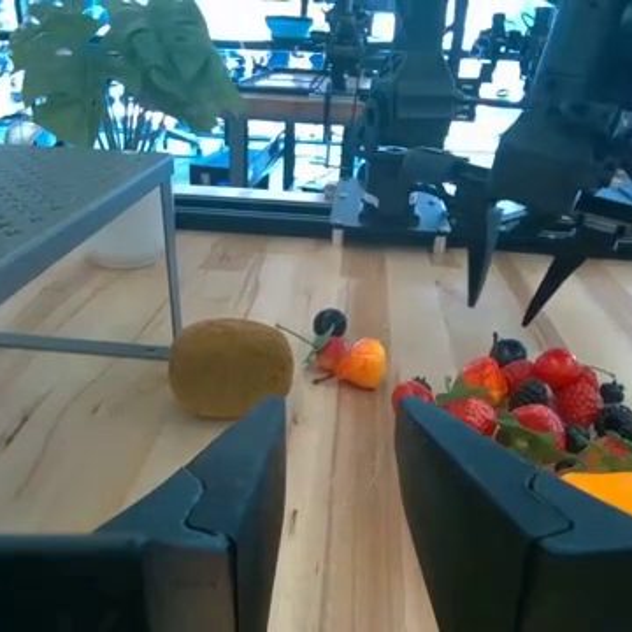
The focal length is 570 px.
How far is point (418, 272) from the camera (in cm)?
53.8
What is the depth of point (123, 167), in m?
0.301
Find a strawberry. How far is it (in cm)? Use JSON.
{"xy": [578, 397], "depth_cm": 33.2}
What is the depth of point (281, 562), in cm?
24.3
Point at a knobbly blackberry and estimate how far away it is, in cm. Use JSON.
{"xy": [617, 420], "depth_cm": 31.7}
